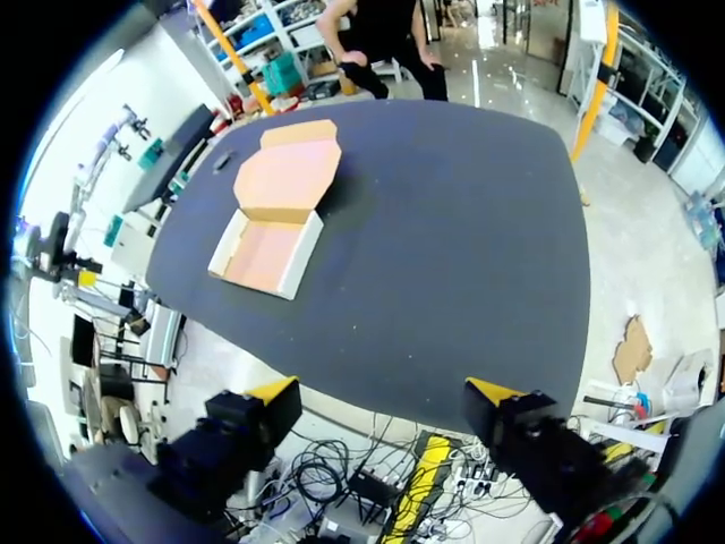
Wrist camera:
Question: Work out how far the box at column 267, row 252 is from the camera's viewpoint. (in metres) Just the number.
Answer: 0.398

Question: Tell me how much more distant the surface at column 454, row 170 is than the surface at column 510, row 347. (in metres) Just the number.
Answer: 0.102

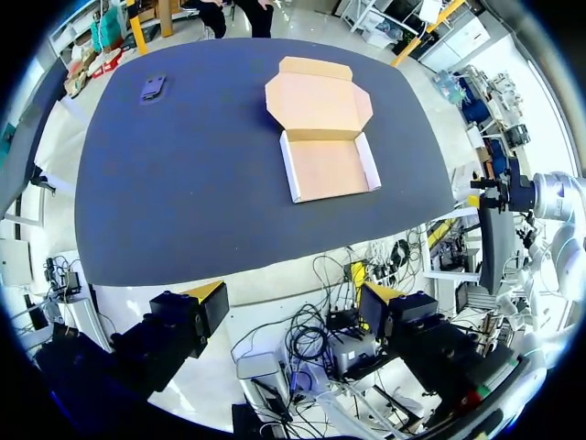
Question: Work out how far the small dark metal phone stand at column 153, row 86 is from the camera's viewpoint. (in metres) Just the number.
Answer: 0.308

